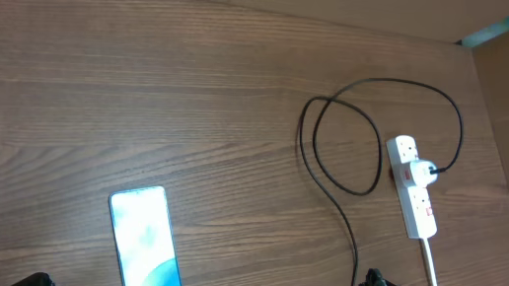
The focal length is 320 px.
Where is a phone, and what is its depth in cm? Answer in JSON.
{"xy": [142, 226], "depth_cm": 43.1}
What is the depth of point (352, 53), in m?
0.671
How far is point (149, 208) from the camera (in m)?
0.438
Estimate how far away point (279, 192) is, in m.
0.537
